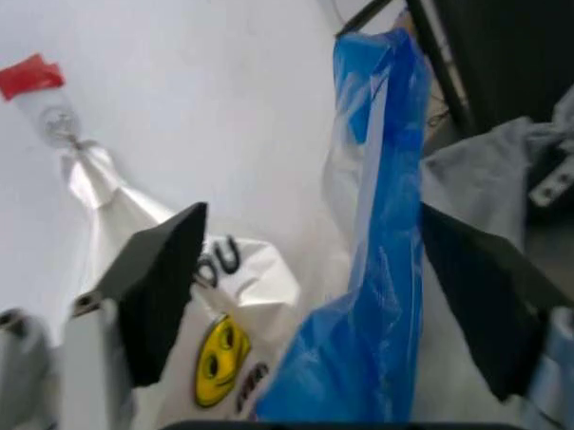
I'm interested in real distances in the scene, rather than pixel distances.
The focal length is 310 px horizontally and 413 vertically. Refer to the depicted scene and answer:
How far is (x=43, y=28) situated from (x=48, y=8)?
2.1cm

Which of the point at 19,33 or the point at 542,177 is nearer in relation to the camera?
the point at 542,177

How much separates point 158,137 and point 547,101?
69.5cm

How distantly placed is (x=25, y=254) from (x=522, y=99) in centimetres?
81.0

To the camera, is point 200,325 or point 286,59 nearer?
point 200,325

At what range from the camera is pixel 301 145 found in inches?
21.66

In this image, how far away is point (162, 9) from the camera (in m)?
0.442

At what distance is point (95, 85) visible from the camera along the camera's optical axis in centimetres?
37.6

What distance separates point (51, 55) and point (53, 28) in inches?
1.02

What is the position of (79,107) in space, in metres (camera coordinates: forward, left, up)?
(0.362, 0.246, 0.095)

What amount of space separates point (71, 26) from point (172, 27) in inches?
4.94

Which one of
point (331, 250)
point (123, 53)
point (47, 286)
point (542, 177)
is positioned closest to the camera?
point (542, 177)

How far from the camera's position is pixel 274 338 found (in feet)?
1.248

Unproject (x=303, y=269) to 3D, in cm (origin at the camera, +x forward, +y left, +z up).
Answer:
(50.9, -2.8, -6.7)

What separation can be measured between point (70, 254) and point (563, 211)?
17.38 inches

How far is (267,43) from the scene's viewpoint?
54.3 centimetres

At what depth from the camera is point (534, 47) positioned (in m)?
0.568

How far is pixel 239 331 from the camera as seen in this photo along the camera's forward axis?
41.4cm

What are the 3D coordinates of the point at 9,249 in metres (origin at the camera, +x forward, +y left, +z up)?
(0.308, 0.281, -0.026)

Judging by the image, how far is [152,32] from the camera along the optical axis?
0.428 m

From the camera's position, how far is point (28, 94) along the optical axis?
33.7cm

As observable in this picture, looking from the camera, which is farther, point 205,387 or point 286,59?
point 286,59

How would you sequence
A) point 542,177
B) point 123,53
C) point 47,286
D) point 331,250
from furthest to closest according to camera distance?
point 331,250, point 123,53, point 47,286, point 542,177
